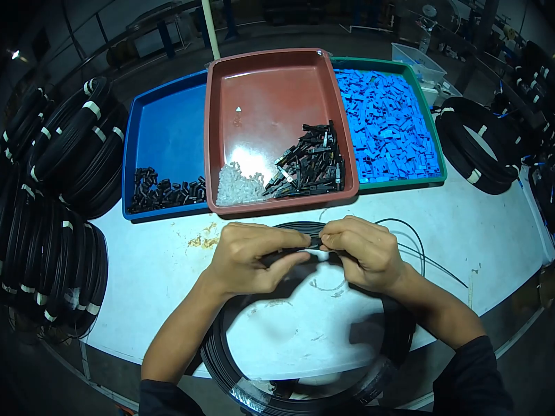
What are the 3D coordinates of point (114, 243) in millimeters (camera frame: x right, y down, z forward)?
(-387, 82, 390)

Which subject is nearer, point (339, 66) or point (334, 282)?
point (334, 282)

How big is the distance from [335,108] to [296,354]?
440 mm

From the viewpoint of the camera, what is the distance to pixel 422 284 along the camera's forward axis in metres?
0.218

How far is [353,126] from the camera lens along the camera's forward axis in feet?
1.279

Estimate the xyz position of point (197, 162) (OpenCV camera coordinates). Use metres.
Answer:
(-0.168, -0.095, 0.417)

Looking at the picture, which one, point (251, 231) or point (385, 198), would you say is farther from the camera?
point (385, 198)

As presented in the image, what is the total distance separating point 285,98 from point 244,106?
0.294ft

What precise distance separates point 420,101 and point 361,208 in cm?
31.3

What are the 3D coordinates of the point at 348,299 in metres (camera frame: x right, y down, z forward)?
(0.110, 0.146, 0.302)

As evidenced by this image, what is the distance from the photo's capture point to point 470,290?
0.852 ft

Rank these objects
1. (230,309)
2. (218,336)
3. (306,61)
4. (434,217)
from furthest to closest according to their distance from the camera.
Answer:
(306,61) → (434,217) → (230,309) → (218,336)

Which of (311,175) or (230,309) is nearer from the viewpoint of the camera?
(230,309)

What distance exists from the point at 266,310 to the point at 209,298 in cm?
11.3

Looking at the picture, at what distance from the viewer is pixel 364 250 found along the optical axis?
7.58 inches

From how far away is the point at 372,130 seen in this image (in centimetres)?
38.8

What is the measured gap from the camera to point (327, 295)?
1.019 ft

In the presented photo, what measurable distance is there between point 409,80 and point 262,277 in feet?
1.812

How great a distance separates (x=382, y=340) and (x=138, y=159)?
62.0 cm

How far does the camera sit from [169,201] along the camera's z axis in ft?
1.296

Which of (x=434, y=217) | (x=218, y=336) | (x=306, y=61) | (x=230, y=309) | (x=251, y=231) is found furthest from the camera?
(x=306, y=61)

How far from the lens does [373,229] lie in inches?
8.14

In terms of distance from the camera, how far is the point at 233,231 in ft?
0.707
